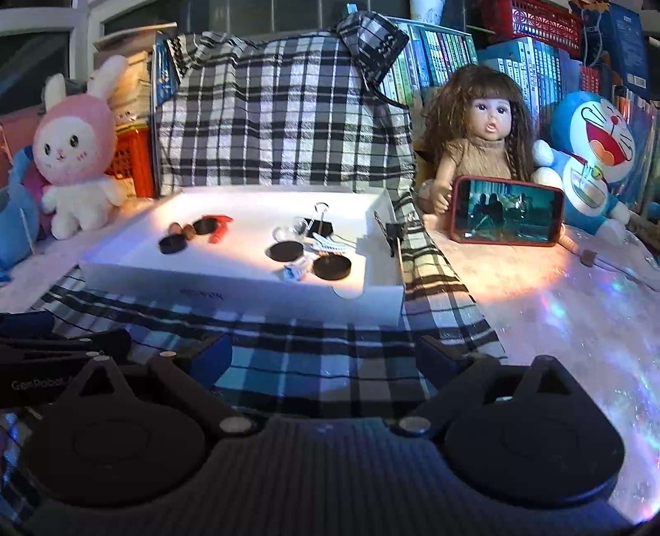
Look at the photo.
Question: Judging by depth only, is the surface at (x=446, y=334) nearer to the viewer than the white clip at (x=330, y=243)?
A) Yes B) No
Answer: A

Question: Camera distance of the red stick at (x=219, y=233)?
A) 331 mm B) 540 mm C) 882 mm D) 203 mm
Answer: A

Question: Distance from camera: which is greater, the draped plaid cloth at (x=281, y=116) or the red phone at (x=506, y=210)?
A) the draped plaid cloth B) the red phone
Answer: A

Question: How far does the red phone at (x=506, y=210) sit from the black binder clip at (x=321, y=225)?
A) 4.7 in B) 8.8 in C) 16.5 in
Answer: B

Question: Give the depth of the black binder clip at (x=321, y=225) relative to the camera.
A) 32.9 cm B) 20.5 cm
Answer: A

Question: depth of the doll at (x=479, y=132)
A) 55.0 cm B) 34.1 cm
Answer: B

